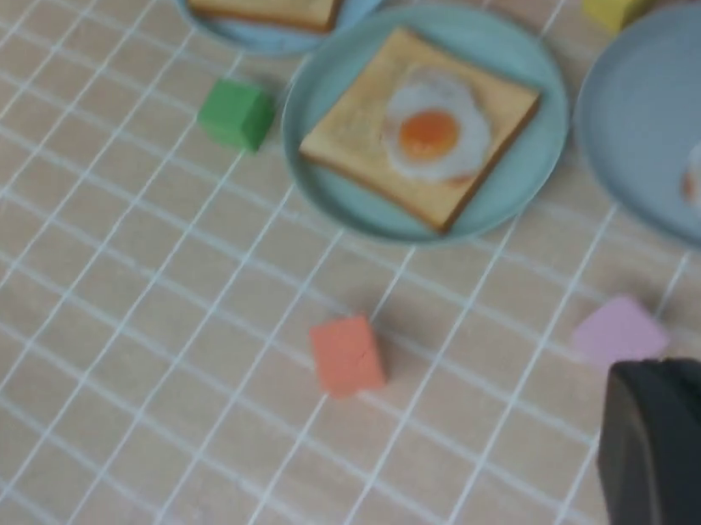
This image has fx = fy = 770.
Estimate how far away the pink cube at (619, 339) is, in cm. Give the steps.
Real size ≈ 4.0 cm
Endpoints: (594, 365), (647, 312)
Apparent size = √((647 − 594)² + (365 − 312)²) = 75 px
Distance from the camera = focal length × real size ÷ apparent size = 770 × 4.0 ÷ 75 = 41.1 cm
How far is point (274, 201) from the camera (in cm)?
52.0
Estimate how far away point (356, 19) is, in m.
0.547
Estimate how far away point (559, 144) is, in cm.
48.1
